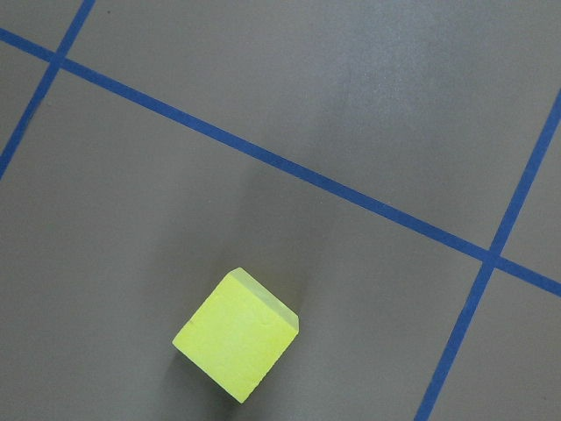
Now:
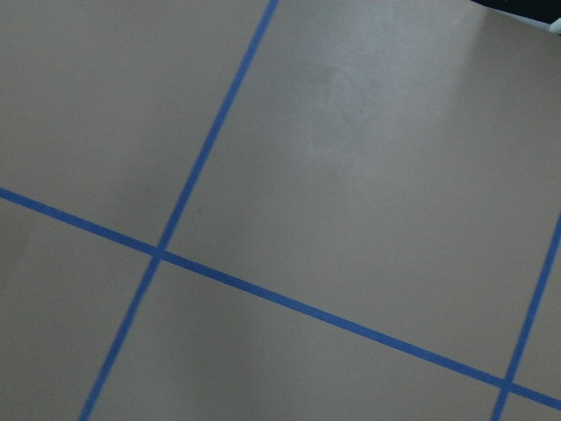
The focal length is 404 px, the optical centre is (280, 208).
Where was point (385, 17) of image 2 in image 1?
out of view
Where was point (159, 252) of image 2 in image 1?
[56, 58]
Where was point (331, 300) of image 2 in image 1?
[262, 129]
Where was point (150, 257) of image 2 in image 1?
[45, 63]
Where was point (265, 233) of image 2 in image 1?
[185, 42]
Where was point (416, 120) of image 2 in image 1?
out of view
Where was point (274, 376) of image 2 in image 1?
[182, 216]
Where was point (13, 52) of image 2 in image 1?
out of view
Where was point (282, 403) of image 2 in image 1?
[189, 250]
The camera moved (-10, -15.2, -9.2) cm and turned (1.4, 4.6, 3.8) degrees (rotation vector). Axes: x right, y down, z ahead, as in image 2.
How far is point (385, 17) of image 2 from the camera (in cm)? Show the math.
Match in image 1: out of view, so can't triangulate
Depth: about 46.0 cm
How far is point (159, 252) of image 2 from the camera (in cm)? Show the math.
Match in image 1: (56, 58)
Lens distortion: small
Without the rotation = (56, 58) rotated by (-1.4, -4.6, -3.8) degrees = (4, 79)
Parallax in y = 79 - 252 = -173 px
Pixels from centre = 79 - 208 = -129 px
Depth = (focal length * move down - pixels from centre * move ahead) / parallax = (404 * (-15.2) - (-129) * (-9.2)) / (-173) = (-6140.8 - 1186.8) / (-173) = -7327.6 / (-173) = 42.4 cm
